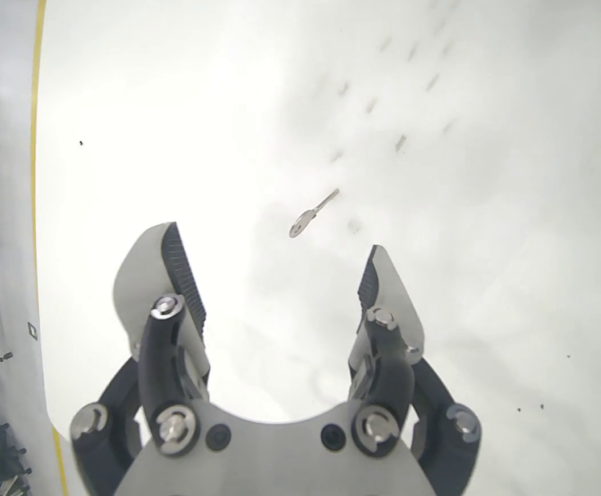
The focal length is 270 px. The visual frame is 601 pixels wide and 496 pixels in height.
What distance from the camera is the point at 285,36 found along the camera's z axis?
0.508 feet

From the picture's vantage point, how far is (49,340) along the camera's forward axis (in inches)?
12.04

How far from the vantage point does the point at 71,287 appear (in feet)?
0.880

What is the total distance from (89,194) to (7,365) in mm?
3440

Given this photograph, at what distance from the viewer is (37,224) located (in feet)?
0.878

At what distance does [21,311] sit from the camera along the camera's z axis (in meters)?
1.864

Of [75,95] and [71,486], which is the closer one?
[75,95]

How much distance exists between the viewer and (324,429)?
0.198 feet

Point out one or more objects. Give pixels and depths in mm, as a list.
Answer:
- small silver key [311,214]: 172 mm

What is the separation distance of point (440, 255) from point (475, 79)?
0.293 ft

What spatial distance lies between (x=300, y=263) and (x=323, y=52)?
0.124m

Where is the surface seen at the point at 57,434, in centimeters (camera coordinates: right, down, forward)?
(-215.6, 166.8, 211.2)

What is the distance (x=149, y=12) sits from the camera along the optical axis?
0.179 meters

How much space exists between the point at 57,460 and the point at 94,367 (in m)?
3.450

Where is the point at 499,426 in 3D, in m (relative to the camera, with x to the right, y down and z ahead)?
(0.121, 0.109, 0.162)

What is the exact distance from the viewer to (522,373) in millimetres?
153

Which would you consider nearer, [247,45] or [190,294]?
[190,294]

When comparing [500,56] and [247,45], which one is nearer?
[500,56]
